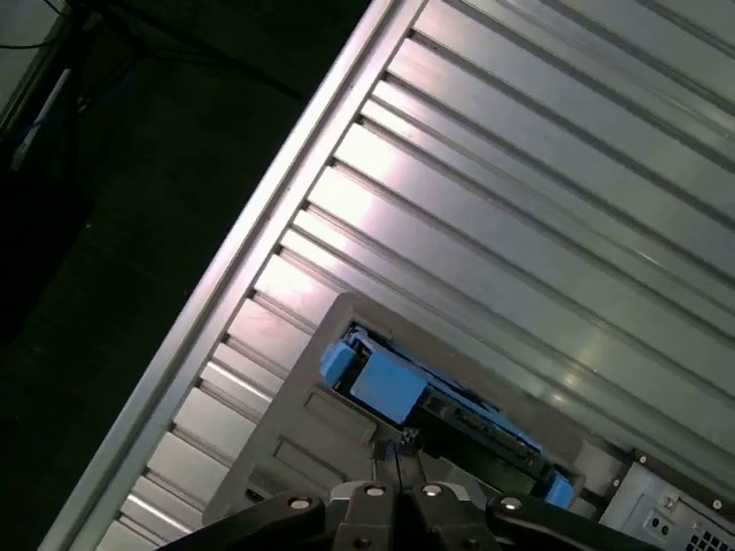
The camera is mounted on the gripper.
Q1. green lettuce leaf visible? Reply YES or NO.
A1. NO

Q2. Give me the range from the camera to the spot at 617,150. Measure in inches.
A2. about 13.8 inches

Q3. Give a pixel on the ribbed tabletop, and its distance along the optical axis in inches.
A3. 517,172, 13.8 inches

Q4. How far do you reckon the spot at 496,222 is from the spot at 142,506 in inches?
A4. about 13.7 inches

